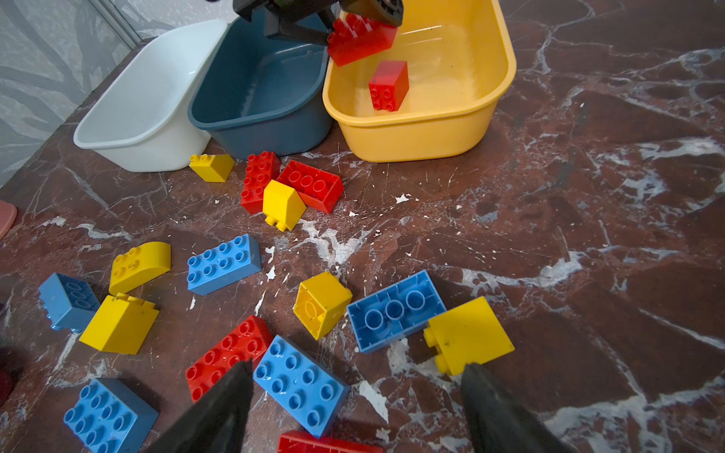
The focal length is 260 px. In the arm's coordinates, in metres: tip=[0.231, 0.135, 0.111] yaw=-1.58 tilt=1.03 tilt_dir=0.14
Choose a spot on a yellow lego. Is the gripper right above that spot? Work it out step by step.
Yellow lego: at (468, 333)
Spot straight below the gripper: (386, 382)
Gap right in the picture ≈ 0.056 m
Gap up in the picture ≈ 0.023 m
Picture right, in the arm's axes = (cos(yaw), sin(yaw)) = (cos(-1.58), sin(-1.58)) = (-0.009, -1.000)
Picture up, in the arm's axes = (-sin(yaw), cos(yaw)) = (1.000, -0.009)
Move = gap right × picture right + gap up × picture up = 0.056 × (-0.009, -1.000) + 0.023 × (1.000, -0.009) = (0.022, -0.056) m
Goal = tip + move = (0.231, 0.135) + (0.022, -0.056) = (0.253, 0.079) m
Distance to move = √(0.022² + (-0.056)²) = 0.060 m
Lined up (within 0.02 m)? 0.060 ≥ 0.02, so no
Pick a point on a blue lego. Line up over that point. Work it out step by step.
Blue lego: at (300, 384)
Spot straight below the gripper: (386, 382)
Gap right in the picture ≈ -0.057 m
Gap up in the picture ≈ -0.001 m
Picture right, in the arm's axes = (cos(yaw), sin(yaw)) = (cos(-1.58), sin(-1.58)) = (-0.009, -1.000)
Picture up, in the arm's axes = (-sin(yaw), cos(yaw)) = (1.000, -0.009)
Move = gap right × picture right + gap up × picture up = -0.057 × (-0.009, -1.000) + (-0.001) × (1.000, -0.009) = (0.000, 0.057) m
Goal = tip + move = (0.231, 0.135) + (0.000, 0.057) = (0.231, 0.192) m
Distance to move = √(0.000² + 0.057²) = 0.057 m
Lined up already (within 0.02 m)? 0.057 ≥ 0.02, so no
